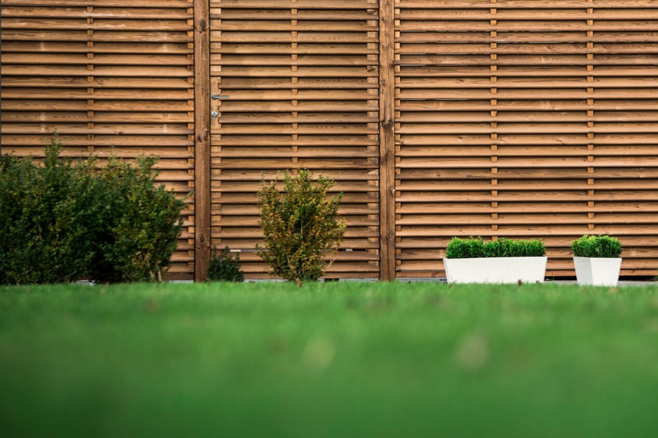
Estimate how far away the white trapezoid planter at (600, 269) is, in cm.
1514.1
